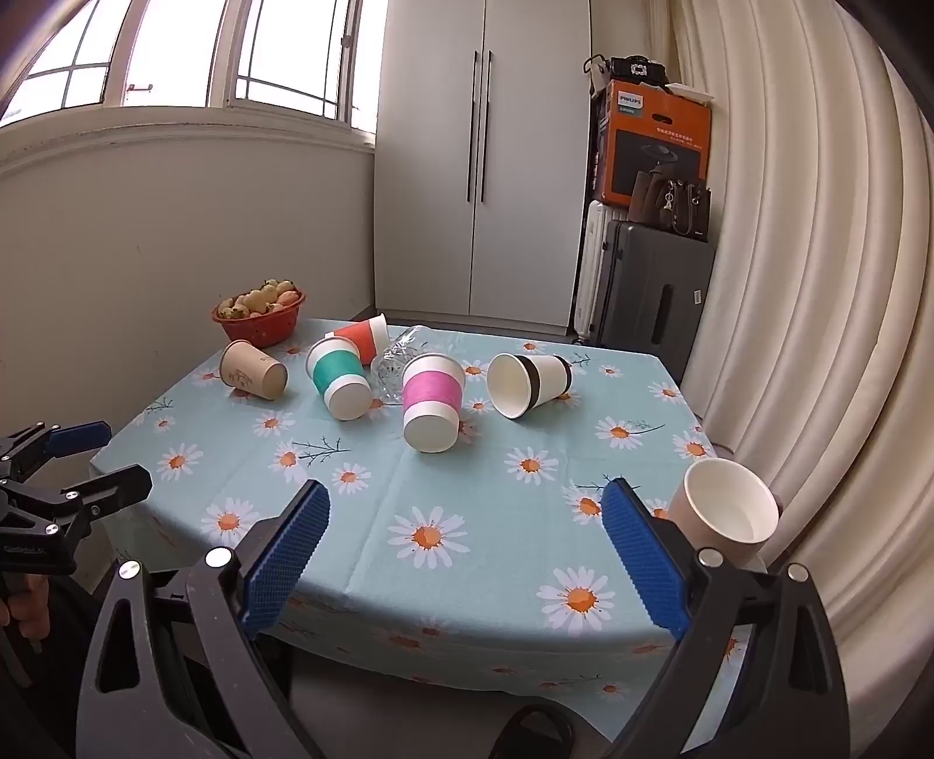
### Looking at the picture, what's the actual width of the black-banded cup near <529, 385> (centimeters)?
Close to 6.3 cm.

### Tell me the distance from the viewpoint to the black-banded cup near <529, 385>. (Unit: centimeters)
That's 39.1 cm.

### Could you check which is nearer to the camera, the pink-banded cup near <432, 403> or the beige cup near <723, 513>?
The beige cup is closer to the camera.

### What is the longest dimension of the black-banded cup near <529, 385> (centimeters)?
around 10.6 cm

